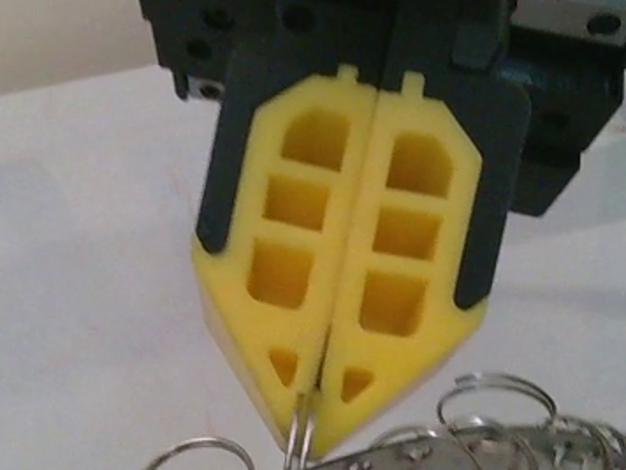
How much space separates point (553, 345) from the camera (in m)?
0.34

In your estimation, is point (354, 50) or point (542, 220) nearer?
point (354, 50)

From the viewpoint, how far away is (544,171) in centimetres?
16.1

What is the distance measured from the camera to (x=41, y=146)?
0.60m

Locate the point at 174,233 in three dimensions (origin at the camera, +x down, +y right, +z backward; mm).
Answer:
(-1, -94, -466)

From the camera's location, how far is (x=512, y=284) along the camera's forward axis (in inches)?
14.55

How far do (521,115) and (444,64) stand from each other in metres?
0.02

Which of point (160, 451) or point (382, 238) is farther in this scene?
point (160, 451)

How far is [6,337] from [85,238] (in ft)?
0.30

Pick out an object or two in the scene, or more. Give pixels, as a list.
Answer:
- pinched split ring [296, 455]

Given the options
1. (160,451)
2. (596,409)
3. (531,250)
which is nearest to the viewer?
(596,409)

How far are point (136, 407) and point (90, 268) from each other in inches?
5.11

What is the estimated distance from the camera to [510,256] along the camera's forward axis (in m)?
0.38

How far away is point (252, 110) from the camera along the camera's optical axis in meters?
0.12

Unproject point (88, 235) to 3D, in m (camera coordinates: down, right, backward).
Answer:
(0.000, -0.159, -0.486)

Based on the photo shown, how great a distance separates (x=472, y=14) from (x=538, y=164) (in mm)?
49

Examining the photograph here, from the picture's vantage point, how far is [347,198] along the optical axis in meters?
0.12

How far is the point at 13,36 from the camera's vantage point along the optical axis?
28.57 inches
